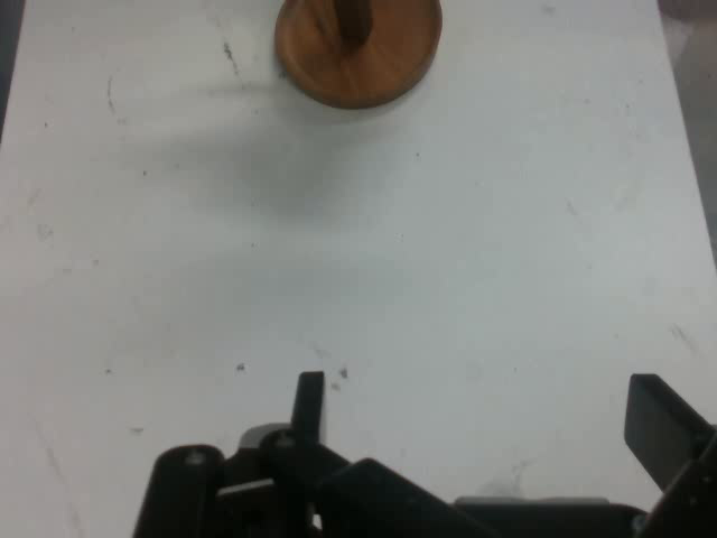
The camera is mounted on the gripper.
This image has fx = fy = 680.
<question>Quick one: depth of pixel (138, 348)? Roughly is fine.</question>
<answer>546 millimetres</answer>
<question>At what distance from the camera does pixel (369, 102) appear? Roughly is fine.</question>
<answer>585 millimetres</answer>
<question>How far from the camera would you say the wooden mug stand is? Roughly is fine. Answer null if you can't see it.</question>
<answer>596 millimetres</answer>
